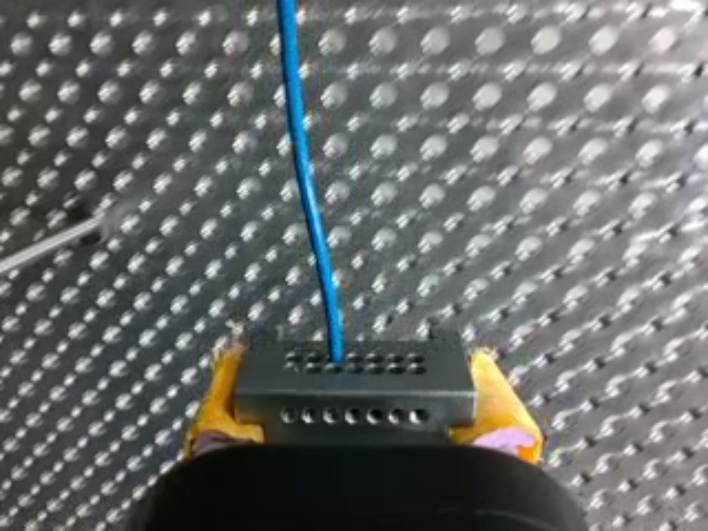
In the comparison between pixel (209,313) and pixel (202,29), the closer to the camera is pixel (202,29).
Of pixel (182,370) and pixel (578,120), the camera is closer to pixel (578,120).
The distance separating pixel (525,273) and pixel (366,357) is roughly 17.1 cm.
